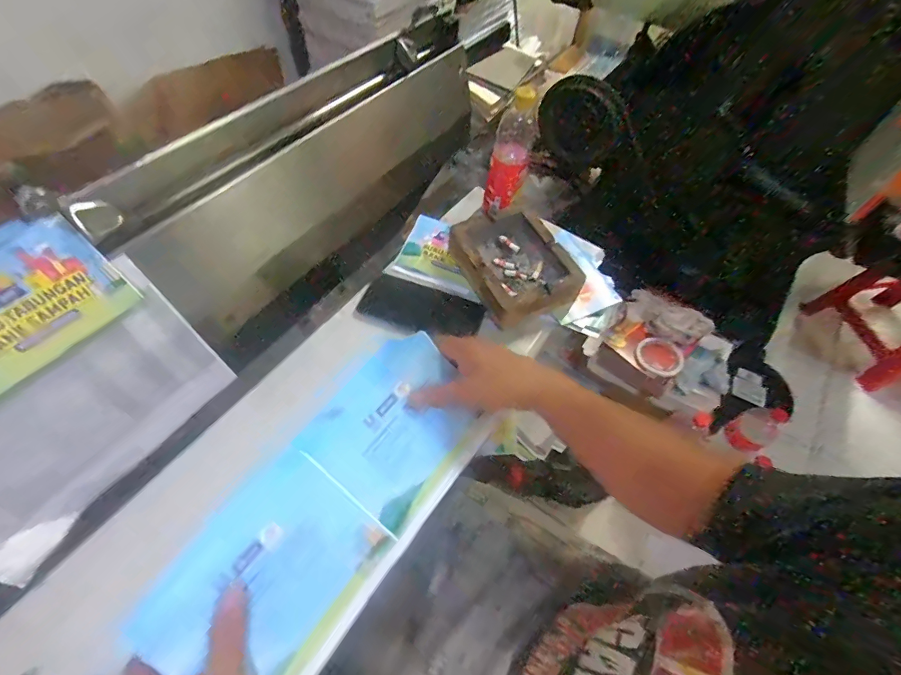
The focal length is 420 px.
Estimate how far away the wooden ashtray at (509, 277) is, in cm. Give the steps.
Edges: (482, 213), (549, 312)
Real size ≈ 16.4 cm
Size in the image = sqrt((549 - 482)^2 + (312 - 213)^2) = 120 px
Distance = focal length * real size / size in the image = 420 * 16.4 / 120 = 57.4 cm
